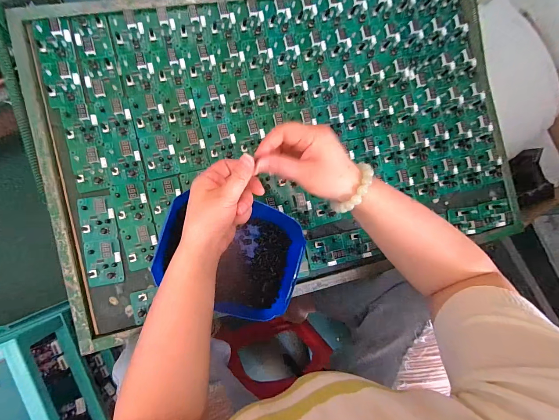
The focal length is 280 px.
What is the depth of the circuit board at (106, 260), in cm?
43.7
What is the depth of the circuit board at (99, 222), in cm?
44.0
